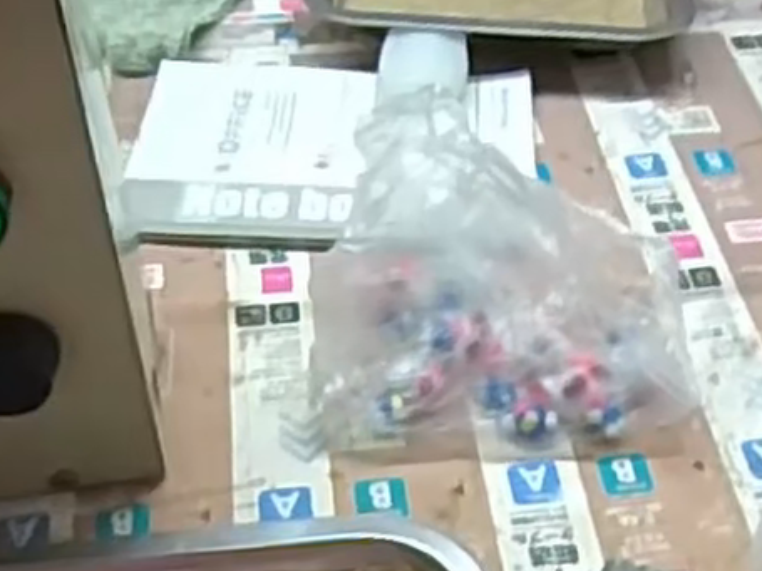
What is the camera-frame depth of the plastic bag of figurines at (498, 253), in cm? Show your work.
Edges: (309, 287), (676, 290)
Real size across the line of sight ≈ 14.5 cm
Size in the image = √((676 - 309)² + (290 - 287)²) = 367 px
Focal length ≈ 1210 px
Depth = focal length × real size / size in the image = 1210 × 14.5 / 367 = 47.8 cm
